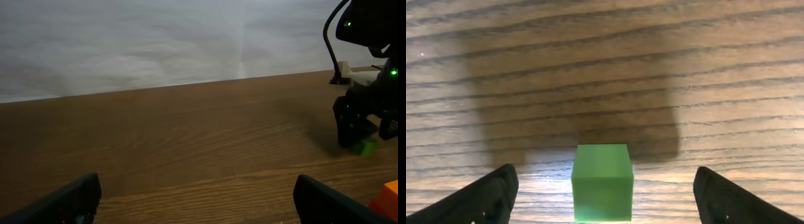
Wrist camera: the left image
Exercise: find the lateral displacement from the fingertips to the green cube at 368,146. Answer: right: 28.2 cm
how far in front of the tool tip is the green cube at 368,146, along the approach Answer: 22.7 cm
